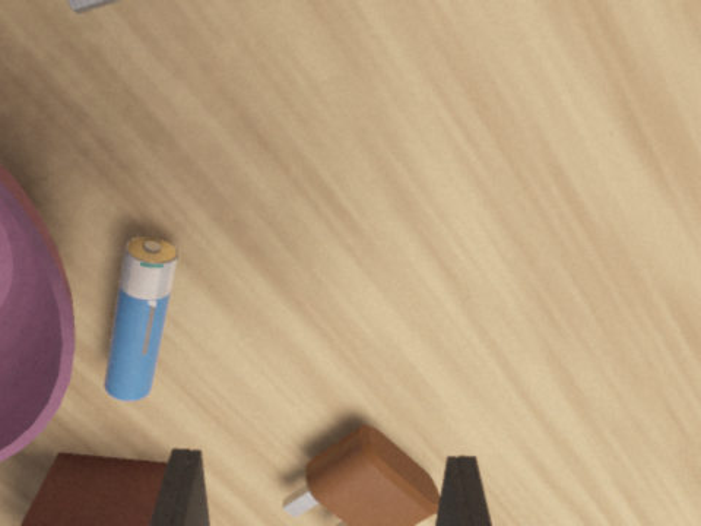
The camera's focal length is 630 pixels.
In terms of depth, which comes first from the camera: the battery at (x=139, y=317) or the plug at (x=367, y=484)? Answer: Of the battery at (x=139, y=317) and the plug at (x=367, y=484), the lower depth value goes to the battery.
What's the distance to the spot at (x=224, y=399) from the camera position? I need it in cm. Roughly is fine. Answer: Looking through the camera, the spot at (x=224, y=399) is about 21 cm away.
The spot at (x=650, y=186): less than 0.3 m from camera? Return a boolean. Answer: true
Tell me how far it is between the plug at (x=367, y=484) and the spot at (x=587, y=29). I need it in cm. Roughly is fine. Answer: Taking depth into account, the plug at (x=367, y=484) and the spot at (x=587, y=29) are 15 cm apart.
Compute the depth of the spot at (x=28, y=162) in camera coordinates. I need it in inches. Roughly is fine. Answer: From the viewpoint of this photo, the spot at (x=28, y=162) is 7 in away.
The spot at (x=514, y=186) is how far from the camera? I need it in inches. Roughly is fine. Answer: The distance from the camera to the spot at (x=514, y=186) is 7 in.
